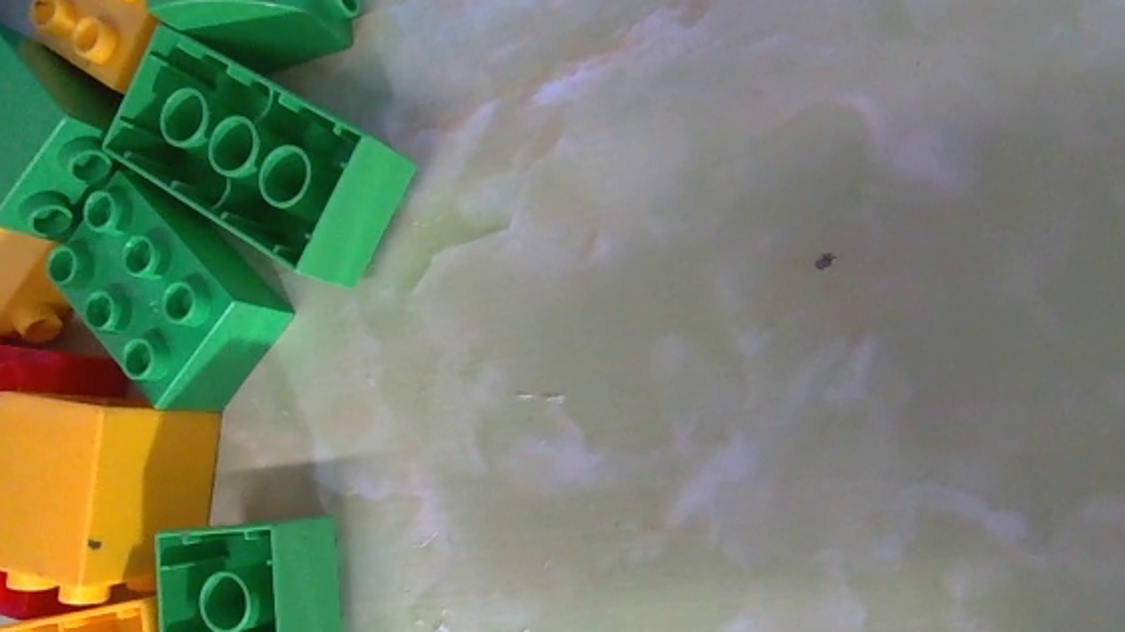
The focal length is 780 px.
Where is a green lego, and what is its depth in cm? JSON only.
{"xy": [265, 163], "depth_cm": 16.3}
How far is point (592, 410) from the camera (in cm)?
16.2
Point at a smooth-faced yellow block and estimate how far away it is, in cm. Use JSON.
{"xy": [87, 478], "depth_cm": 16.0}
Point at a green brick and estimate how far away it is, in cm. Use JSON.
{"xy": [171, 301], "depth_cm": 16.8}
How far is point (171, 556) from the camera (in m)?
0.165
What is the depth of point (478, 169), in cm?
17.2
